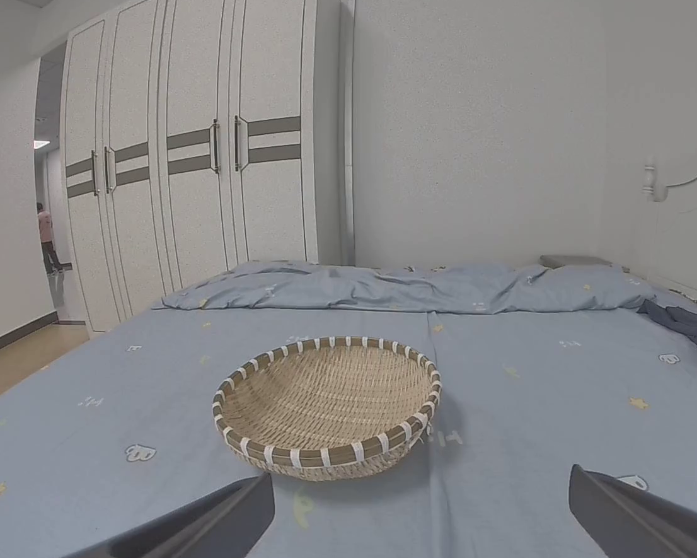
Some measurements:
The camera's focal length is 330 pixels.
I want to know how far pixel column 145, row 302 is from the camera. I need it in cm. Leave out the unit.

168.9

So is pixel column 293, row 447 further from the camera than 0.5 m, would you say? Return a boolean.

false

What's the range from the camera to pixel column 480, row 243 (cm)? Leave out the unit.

181.7

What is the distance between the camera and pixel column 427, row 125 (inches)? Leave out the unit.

68.7

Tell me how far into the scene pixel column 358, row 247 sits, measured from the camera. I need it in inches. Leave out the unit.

77.2

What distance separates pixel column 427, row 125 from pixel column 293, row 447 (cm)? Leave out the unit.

181.5

